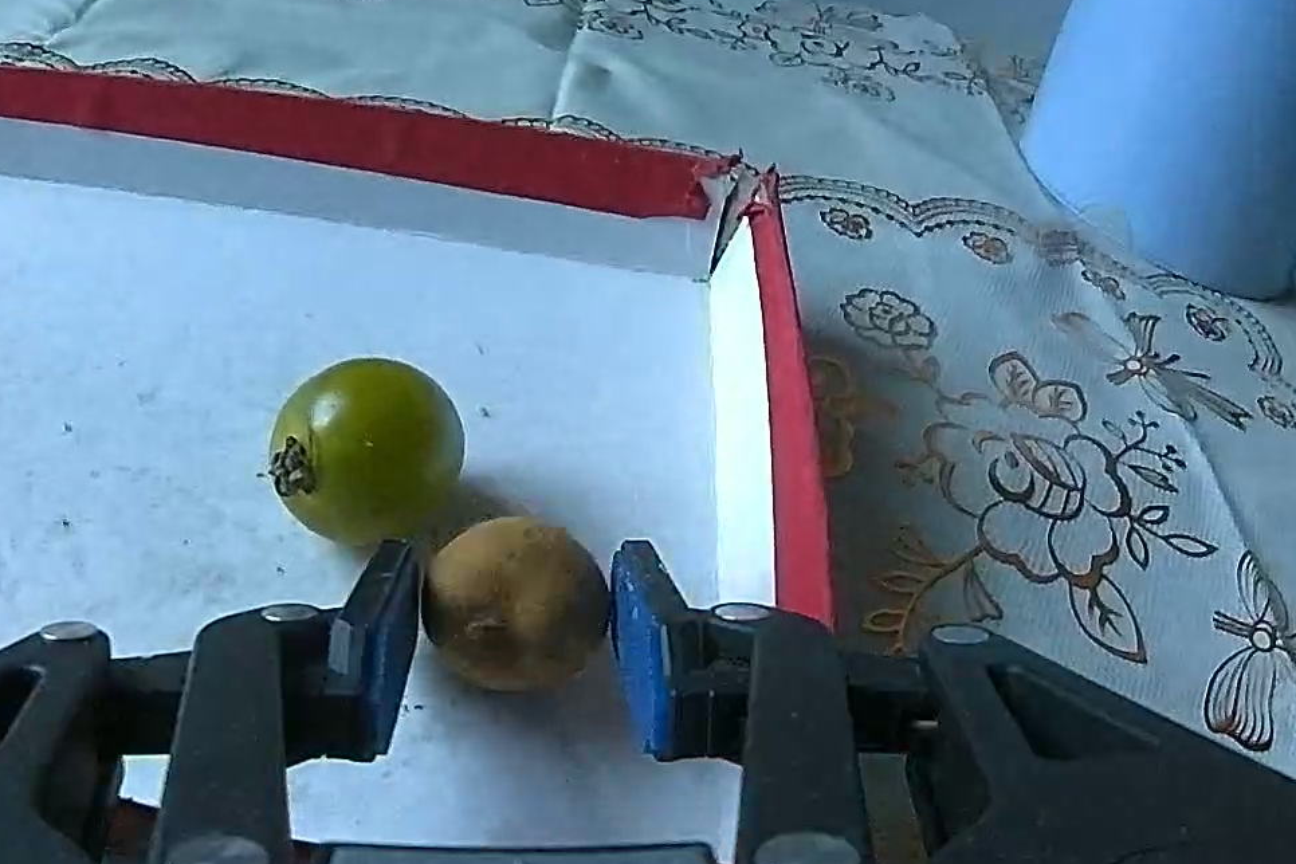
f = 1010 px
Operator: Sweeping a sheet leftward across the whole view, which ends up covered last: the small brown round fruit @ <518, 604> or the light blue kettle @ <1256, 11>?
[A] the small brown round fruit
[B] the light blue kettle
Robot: A
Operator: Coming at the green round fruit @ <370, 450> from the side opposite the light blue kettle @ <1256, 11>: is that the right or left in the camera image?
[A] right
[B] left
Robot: B
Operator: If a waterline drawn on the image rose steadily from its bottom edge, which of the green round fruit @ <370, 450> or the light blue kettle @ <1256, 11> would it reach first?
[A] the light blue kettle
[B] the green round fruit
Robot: B
